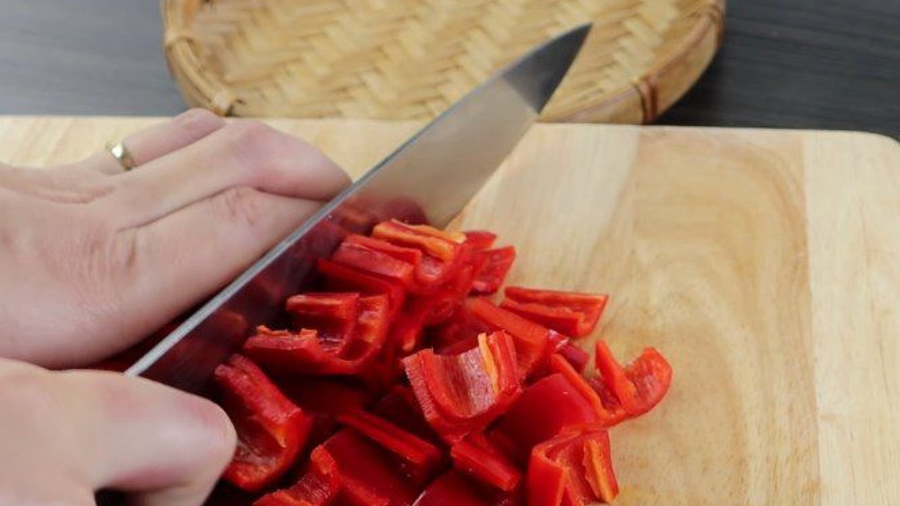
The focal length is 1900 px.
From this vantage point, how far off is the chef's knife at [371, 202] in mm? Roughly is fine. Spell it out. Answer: five hundred seventy-six millimetres
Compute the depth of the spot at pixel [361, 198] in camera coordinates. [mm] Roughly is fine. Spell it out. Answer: five hundred seventy-one millimetres
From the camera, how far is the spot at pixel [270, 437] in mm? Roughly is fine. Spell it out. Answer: five hundred thirty-nine millimetres
